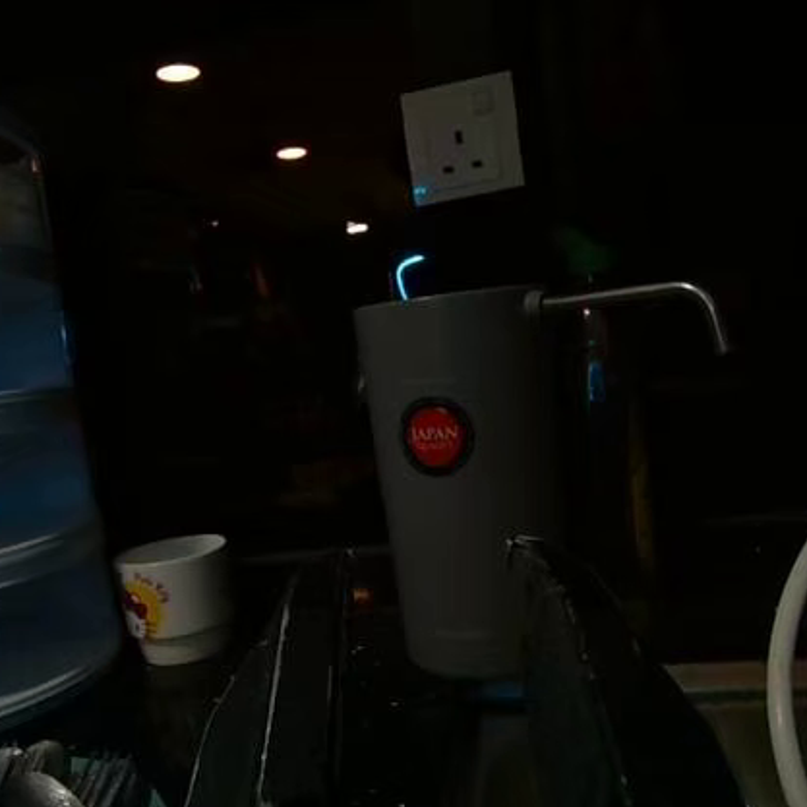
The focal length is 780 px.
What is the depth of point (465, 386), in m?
0.46
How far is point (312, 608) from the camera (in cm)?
8.7
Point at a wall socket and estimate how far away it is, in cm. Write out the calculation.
Location: (461, 136)
Edges: (452, 83), (472, 195)
Size in pixels = sqrt((472 - 452)^2 + (195 - 83)^2) = 114 px
Actual size ≈ 8.1 cm
Depth = focal length * actual size / size in pixels = 780 * 8.1 / 114 = 55.4 cm
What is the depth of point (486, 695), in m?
0.46
